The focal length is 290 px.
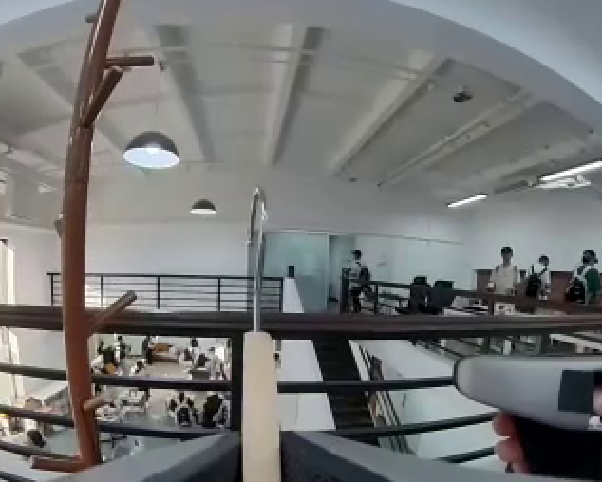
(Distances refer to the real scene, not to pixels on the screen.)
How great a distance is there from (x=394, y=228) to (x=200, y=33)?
5861mm

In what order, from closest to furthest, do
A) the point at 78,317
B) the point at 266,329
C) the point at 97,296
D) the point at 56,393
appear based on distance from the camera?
1. the point at 78,317
2. the point at 266,329
3. the point at 56,393
4. the point at 97,296

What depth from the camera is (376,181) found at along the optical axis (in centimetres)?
726.6

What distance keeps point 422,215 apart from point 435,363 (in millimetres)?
4504

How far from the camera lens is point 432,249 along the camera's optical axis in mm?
7347

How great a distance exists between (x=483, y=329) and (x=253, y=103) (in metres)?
4.588

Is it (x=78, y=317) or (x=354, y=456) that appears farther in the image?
(x=78, y=317)

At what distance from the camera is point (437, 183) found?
6.942m

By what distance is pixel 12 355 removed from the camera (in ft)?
13.817

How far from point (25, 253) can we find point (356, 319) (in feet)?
24.745

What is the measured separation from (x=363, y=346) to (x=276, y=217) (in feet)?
11.415

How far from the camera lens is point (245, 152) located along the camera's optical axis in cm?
617.5

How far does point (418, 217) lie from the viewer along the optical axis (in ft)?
24.128

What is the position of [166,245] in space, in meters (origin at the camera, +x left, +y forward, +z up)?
(3.125, 6.250, -0.043)

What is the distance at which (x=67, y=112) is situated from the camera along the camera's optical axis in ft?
11.114

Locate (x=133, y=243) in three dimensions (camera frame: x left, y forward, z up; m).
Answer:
(3.888, 6.056, 0.036)

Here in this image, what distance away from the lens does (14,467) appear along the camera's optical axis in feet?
2.154

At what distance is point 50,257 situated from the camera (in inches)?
221.32

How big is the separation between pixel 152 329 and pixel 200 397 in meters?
5.146

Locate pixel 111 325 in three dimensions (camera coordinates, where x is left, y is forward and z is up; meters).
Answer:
(0.589, 0.744, -0.250)

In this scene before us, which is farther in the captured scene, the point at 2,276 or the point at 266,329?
the point at 2,276

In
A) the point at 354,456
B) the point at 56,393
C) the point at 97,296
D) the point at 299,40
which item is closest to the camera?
the point at 354,456

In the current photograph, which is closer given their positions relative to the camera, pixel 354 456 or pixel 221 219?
pixel 354 456
